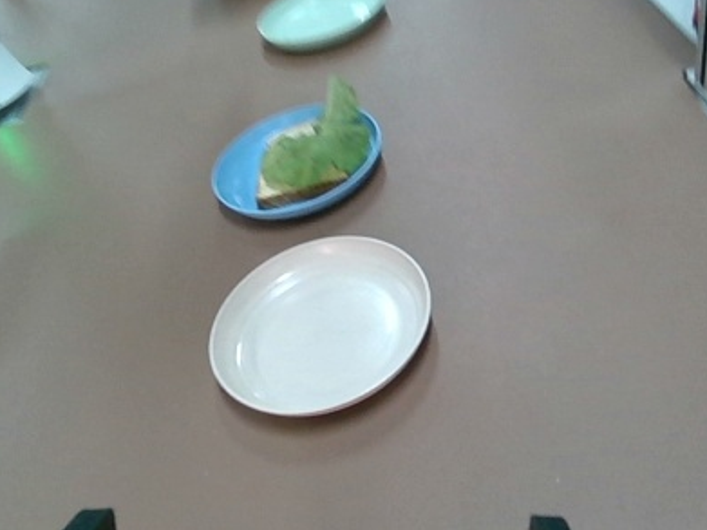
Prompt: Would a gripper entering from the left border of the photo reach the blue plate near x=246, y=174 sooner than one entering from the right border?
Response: yes

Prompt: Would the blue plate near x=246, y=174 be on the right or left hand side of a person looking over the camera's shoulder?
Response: left

